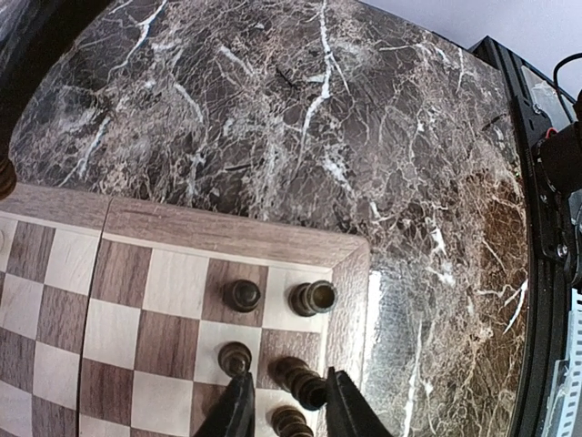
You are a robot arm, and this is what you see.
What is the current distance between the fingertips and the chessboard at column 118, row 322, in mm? 91 millimeters from the fingertips.
